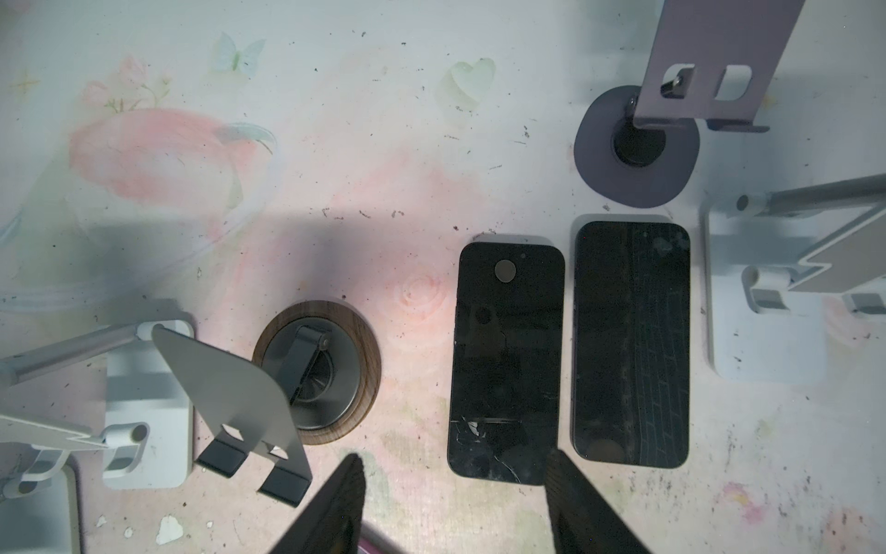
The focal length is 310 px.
Should the TCP slide left or right to align with the phone at 509,297? -> right
Should the TCP slide left or right to align with the white folding stand at 749,272? -> right
tcp to the white folding stand at 749,272 along the approach axis, how far
Report lengths in centimetres. Leave out the unit. -> 10.3
Suppose you drive the end effector forward by 6.5 centimetres. Would you still come up short of the phone at 509,297? Return a boolean. -> True
Is the white folding stand at 749,272 higher or lower than the gripper's aim point in the wrist camera, and by what distance in centimetres? Leave out the unit. Positive means up. -> +1.5
